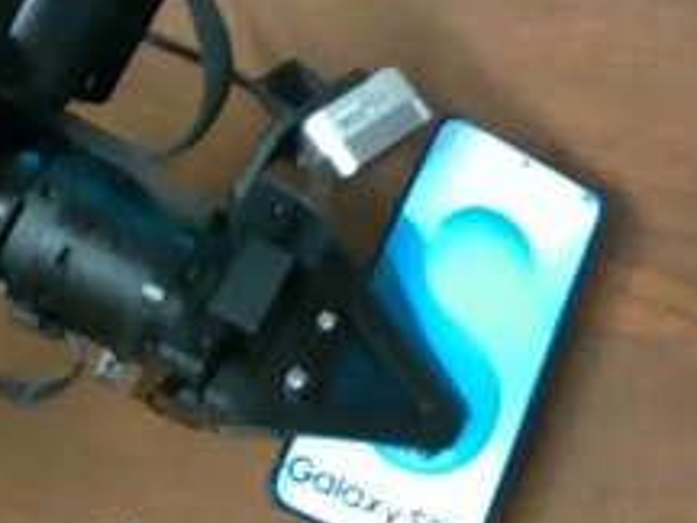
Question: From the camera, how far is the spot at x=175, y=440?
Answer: 451 mm

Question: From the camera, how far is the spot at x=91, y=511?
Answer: 443 mm

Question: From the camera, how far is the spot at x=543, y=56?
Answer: 520 mm

